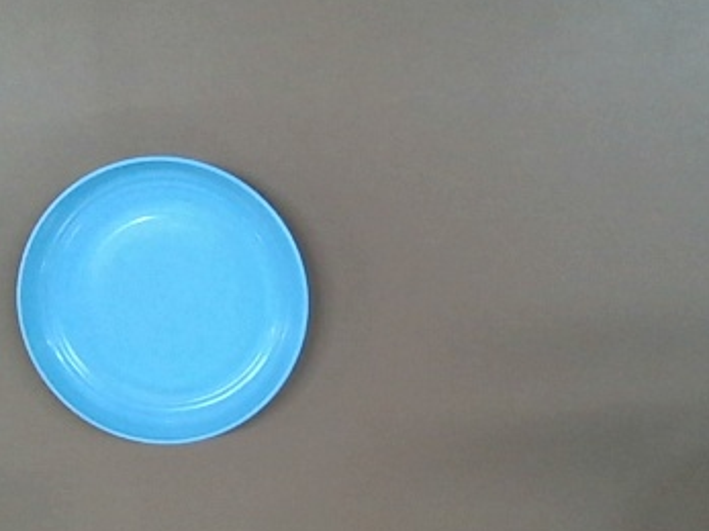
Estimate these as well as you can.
[request] Looking at the blue plate @ x=162, y=274, how wide is it, in cm?
[reply] 20.0 cm
[request] distance camera the blue plate @ x=162, y=274
I need it in cm.
[reply] 55.5 cm
